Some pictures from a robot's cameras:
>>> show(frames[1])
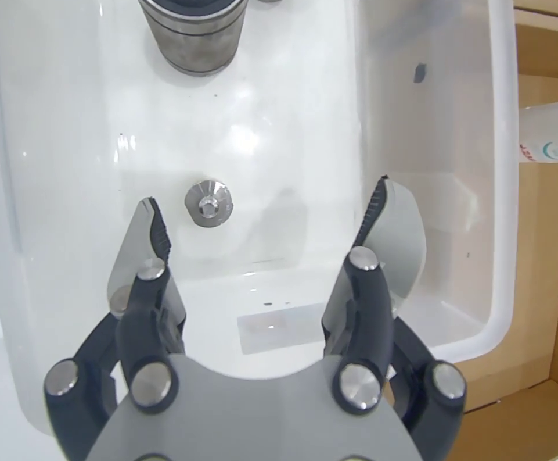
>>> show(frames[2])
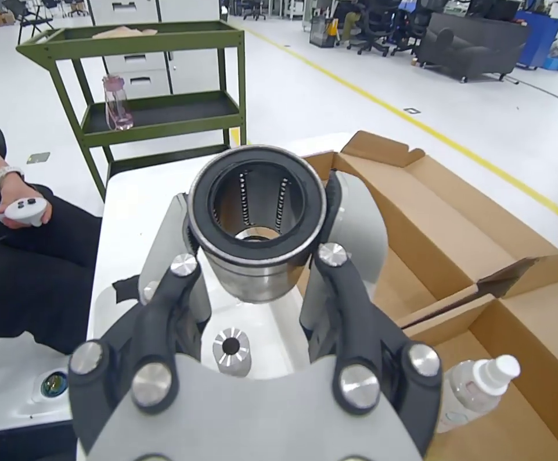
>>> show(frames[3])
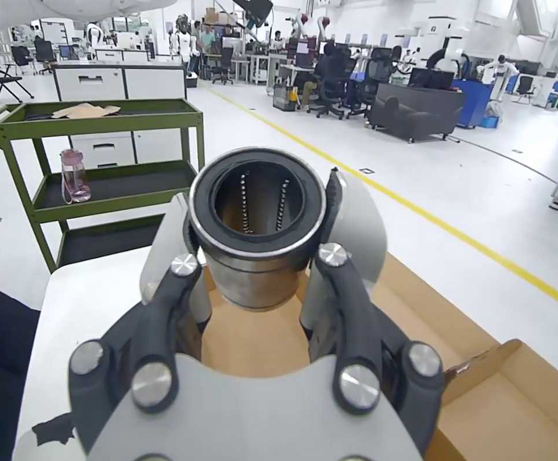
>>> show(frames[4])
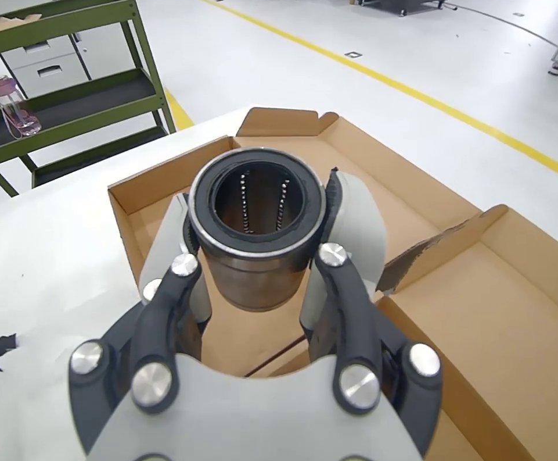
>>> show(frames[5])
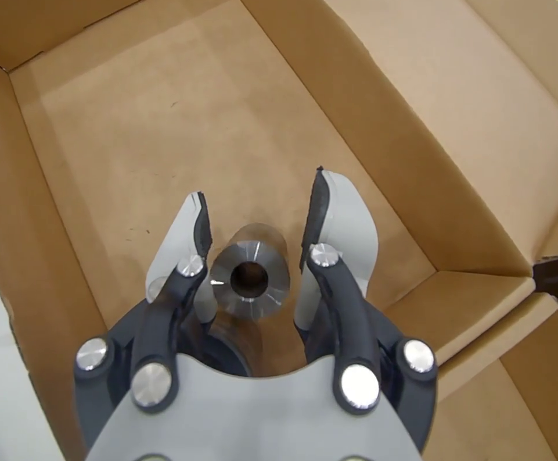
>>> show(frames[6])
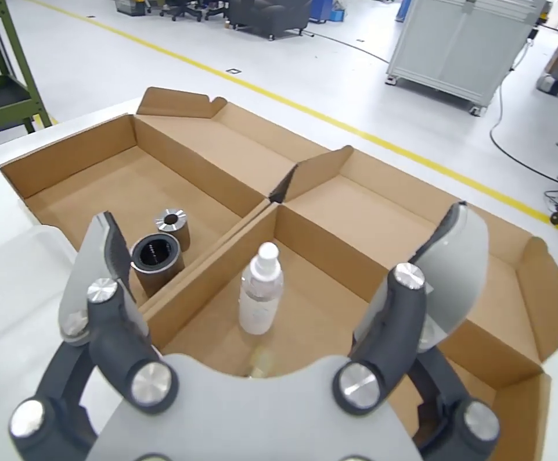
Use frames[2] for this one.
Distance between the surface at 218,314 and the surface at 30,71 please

Around 412.6 cm, point to point.

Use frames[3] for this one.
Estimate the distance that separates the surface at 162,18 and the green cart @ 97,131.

Roughly 594.5 cm in a straight line.

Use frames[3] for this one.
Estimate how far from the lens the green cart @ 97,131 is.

It's about 86.8 cm away.

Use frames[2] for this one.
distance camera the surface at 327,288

Roughly 8.7 cm.

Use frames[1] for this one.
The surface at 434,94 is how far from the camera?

The surface at 434,94 sits about 13.4 cm away.

